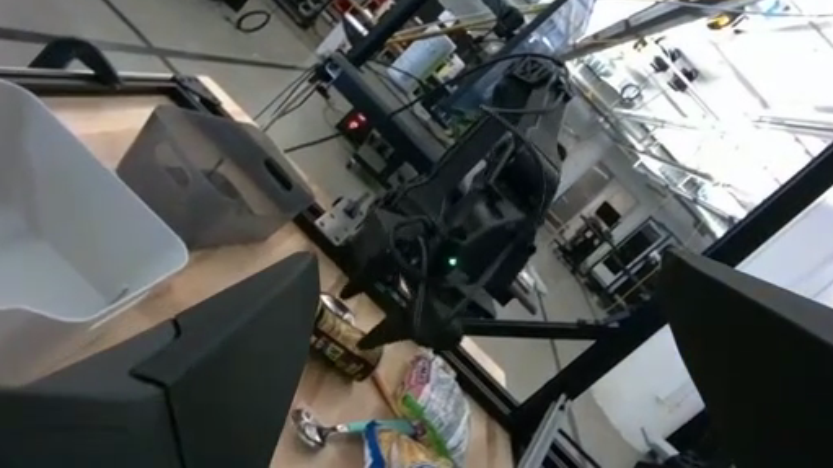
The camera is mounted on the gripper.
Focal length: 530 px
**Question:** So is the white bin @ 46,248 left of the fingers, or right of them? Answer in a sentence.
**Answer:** With the gripper as reference, the white bin @ 46,248 sits to the left.

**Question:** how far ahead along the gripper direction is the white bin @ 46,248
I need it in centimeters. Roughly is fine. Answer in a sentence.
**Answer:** The along-axis distance from the fingertips to the white bin @ 46,248 works out to 26 cm.

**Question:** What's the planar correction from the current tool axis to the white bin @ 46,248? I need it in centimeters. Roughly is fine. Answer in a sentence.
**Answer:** Aligning the claw with the white bin @ 46,248 in the gripper frame takes 32 cm to the left and 13 cm down.

